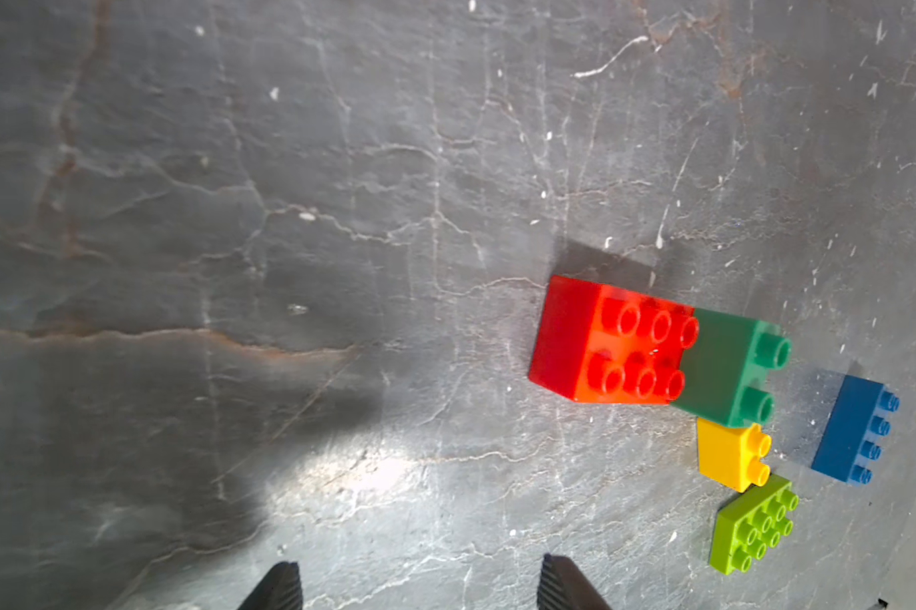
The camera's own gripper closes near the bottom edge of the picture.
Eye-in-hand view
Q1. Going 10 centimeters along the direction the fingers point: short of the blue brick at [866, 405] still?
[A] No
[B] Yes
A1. B

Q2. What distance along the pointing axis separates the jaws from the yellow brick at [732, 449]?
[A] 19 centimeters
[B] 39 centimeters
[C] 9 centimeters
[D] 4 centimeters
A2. C

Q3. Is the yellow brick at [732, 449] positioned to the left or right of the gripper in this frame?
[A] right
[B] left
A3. A

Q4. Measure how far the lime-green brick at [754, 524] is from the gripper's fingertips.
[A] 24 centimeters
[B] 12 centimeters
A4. A

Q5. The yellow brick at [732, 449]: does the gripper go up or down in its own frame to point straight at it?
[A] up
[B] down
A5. B

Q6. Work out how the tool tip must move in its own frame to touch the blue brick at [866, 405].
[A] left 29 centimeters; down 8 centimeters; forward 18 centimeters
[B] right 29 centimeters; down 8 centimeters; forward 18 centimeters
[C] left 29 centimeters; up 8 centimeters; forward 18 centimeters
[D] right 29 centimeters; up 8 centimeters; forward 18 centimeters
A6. B

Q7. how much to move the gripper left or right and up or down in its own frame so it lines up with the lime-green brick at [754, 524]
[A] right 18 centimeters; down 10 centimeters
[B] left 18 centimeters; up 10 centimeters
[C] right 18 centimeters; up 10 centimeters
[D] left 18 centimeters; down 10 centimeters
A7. A

